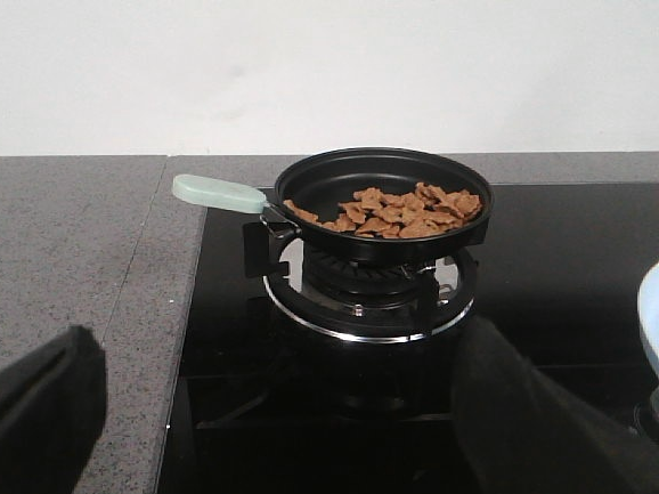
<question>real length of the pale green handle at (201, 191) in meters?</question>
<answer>0.065</answer>
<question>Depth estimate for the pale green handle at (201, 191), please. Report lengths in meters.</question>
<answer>0.359</answer>
